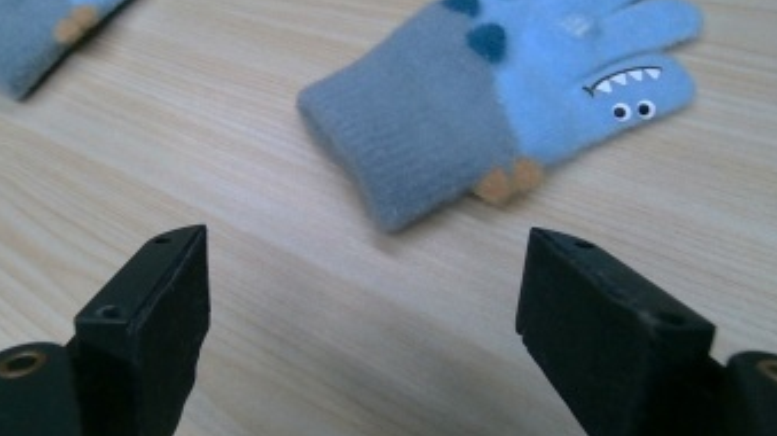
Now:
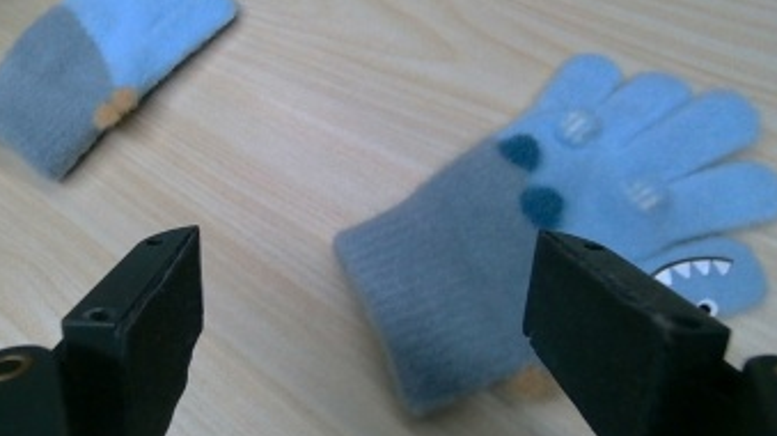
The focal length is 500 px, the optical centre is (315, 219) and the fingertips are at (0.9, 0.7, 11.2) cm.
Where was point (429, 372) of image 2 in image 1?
[399, 181]
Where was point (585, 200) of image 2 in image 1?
[526, 37]
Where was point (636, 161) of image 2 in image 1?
[566, 4]
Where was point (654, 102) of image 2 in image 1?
out of view
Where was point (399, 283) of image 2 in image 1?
[363, 114]
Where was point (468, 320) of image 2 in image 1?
[431, 136]
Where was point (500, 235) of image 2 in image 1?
[452, 73]
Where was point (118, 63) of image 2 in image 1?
out of view
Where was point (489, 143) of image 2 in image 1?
[433, 3]
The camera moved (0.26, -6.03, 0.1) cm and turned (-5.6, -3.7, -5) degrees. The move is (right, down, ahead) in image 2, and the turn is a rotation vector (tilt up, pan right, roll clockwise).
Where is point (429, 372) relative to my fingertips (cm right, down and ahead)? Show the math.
Match in image 1: (399, 181)
Lens distortion: small
Corrected for the turn = (399, 181) rotated by (5.6, 3.7, 5) degrees = (439, 140)
Shift in y = 140 - 372 = -232 px
Pixels from centre = 140 - 219 = -79 px
Depth = (focal length * move down - pixels from centre * move ahead) / shift = (500 * (-6.03) - (-79) * 0.1) / (-232) = (-3015 - (-7.9)) / (-232) = -3007.1 / (-232) = 13.0 cm
Right of the camera = (x - centre x) * depth / focal length = (429 - 315) * 13.0 / 500 = 3.0 cm
Down from the camera = (y - centre y) * depth / focal length = (372 - 219) * 13.0 / 500 = 4.0 cm
Offset = (right, down, depth) - fingertips = (3.0, 4.0, 13.0) - (0.9, 0.7, 11.2) = (2.1, 3.3, 1.8) cm
Between the fingers? no
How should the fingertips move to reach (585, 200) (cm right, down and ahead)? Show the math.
Match in image 1: (526, 37)
Lens distortion: small
Corrected for the turn = (526, 37) rotated by (5.6, 3.7, 5) degrees = (593, -5)
Shift in y = -5 - 200 = -205 px
Pixels from centre = -5 - 219 = -224 px
Depth = (focal length * move down - pixels from centre * move ahead) / shift = (500 * (-6.03) - (-224) * 0.1) / (-205) = (-3015 - (-22.4)) / (-205) = -2992.6 / (-205) = 14.6 cm
Right of the camera = (x - centre x) * depth / focal length = (585 - 315) * 14.6 / 500 = 7.9 cm
Down from the camera = (y - centre y) * depth / focal length = (200 - 219) * 14.6 / 500 = -0.6 cm
Offset = (right, down, depth) - fingertips = (7.9, -0.6, 14.6) - (0.9, 0.7, 11.2) = (7.0, -1.3, 3.4) cm
Between the fingers? no
